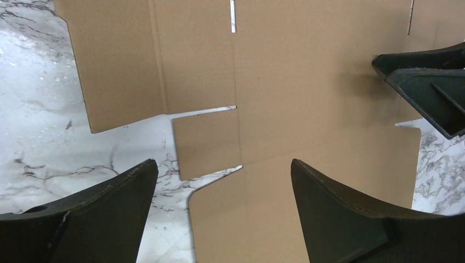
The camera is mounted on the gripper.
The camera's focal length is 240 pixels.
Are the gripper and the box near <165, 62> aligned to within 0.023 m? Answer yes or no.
No
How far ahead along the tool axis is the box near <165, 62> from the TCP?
7.3 cm
